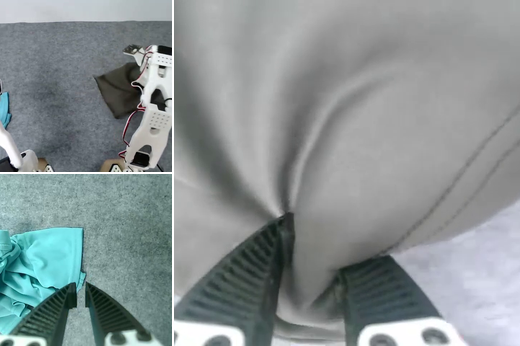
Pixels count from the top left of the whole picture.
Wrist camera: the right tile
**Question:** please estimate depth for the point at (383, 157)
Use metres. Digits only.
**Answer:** 0.138

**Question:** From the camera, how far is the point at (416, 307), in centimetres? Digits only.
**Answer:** 10.0

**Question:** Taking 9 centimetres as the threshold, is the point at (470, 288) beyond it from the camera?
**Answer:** yes

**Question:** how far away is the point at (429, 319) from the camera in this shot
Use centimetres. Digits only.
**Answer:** 9.4

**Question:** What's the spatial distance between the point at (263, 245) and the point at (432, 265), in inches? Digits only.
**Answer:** 3.7

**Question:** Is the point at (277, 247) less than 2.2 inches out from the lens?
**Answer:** no

